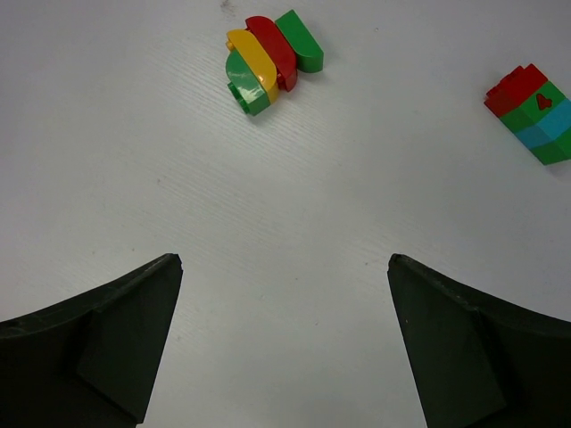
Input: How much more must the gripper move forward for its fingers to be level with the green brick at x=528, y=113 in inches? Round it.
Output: 6 inches
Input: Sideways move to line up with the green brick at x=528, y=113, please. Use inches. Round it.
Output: right: 8 inches
